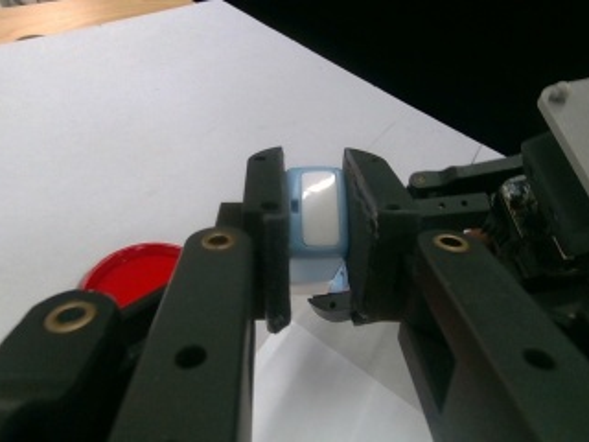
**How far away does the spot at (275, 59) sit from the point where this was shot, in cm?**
Its depth is about 46.2 centimetres.

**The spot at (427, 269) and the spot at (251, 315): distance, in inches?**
The distance is about 1.3 inches.

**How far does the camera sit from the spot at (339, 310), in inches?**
Its depth is about 7.1 inches.

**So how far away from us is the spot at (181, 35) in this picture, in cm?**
43.3 centimetres from the camera.

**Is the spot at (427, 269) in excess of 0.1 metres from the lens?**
nope

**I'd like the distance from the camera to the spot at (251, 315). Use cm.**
Somewhere near 6.5 centimetres.

